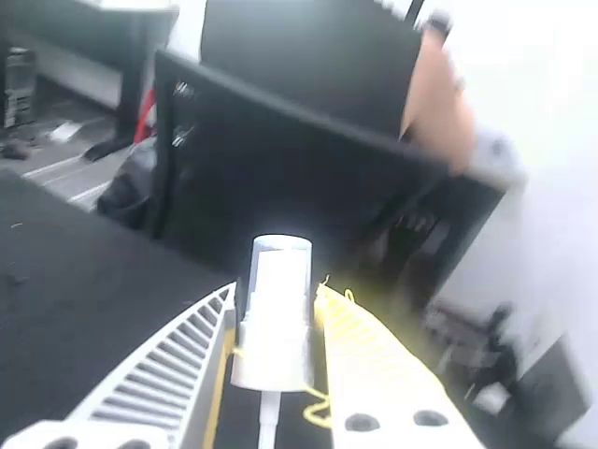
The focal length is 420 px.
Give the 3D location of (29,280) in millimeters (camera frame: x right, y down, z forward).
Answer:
(-249, 58, 411)

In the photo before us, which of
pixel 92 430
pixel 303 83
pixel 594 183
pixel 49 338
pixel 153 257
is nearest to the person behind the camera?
pixel 92 430

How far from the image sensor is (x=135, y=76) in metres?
2.146

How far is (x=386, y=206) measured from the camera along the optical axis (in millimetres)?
643

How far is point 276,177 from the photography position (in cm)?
63.1

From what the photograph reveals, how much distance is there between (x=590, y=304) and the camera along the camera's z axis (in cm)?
124.4

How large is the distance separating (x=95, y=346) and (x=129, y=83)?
2.063 metres

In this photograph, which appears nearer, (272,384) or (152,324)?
(272,384)

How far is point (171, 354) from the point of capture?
0.311 feet

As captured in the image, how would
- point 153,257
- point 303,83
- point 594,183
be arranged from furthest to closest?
1. point 594,183
2. point 303,83
3. point 153,257

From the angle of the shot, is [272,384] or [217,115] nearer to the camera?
[272,384]

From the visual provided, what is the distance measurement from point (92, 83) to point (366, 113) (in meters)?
2.172

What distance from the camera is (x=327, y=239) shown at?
0.696 meters

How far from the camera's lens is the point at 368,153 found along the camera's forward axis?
580 millimetres

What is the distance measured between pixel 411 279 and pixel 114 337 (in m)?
1.500

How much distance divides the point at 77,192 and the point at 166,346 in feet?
6.417

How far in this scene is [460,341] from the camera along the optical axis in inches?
63.81

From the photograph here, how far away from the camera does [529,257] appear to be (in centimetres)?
154.3

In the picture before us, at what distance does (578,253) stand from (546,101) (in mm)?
537

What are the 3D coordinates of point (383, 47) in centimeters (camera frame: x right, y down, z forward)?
(14.1, -25.5, 63.1)

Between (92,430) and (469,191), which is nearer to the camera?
(92,430)

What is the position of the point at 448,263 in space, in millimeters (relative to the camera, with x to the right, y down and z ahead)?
(621, 169, 1654)

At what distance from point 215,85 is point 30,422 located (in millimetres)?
427
